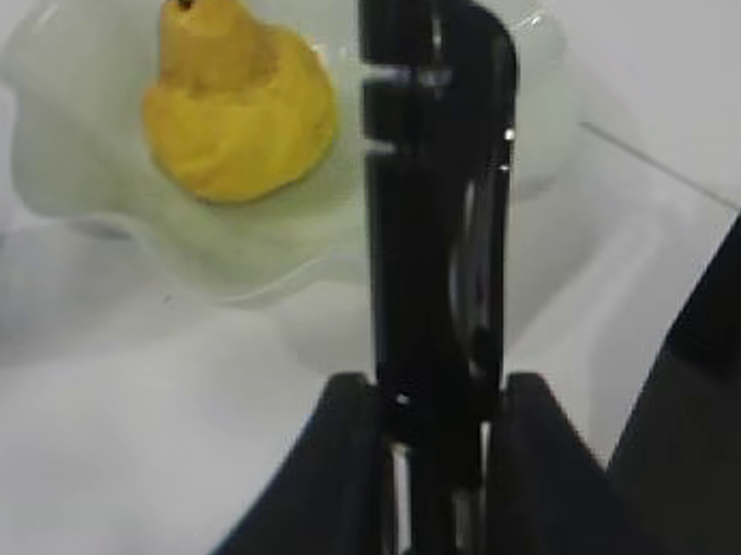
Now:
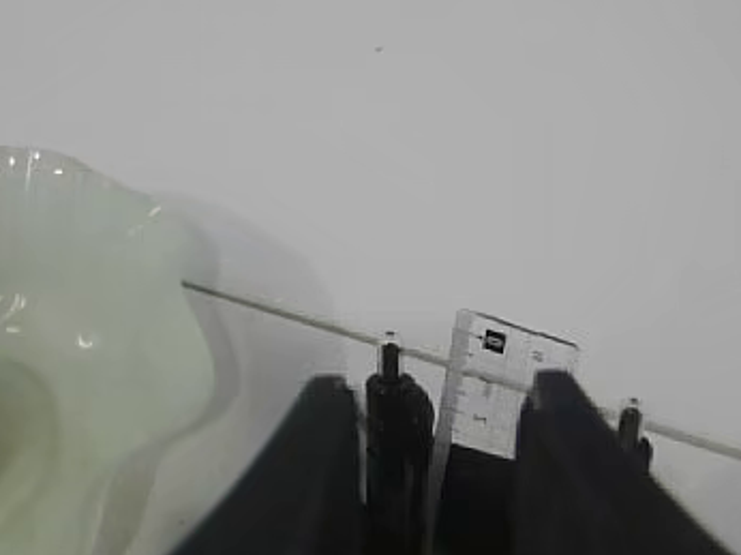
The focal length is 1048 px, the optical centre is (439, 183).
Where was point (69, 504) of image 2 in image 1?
hidden
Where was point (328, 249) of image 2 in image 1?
[649, 93]
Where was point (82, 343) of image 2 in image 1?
hidden
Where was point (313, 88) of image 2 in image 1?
out of view
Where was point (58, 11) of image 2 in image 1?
out of view
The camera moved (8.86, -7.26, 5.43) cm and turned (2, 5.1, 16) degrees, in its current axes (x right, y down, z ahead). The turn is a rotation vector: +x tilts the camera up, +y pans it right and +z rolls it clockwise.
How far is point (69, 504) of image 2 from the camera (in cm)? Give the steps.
Same point in image 1: hidden, so can't triangulate
Depth ≈ 36.7 cm
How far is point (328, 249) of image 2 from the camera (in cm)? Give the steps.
Same point in image 1: (649, 93)
Lens distortion: small
With the camera's turn undone = (649, 93) rotated by (-2, -5.1, -16) degrees = (527, 90)
Parallax in x = 527 - 328 = 199 px
Pixels from centre = 527 - 439 = 88 px
Depth = (focal length × move right - pixels from centre × move ahead) / parallax = (1048 × 8.86 - 88 × 5.43) / 199 = (9285.28 - 477.84) / 199 = 8807.44 / 199 = 44.3 cm
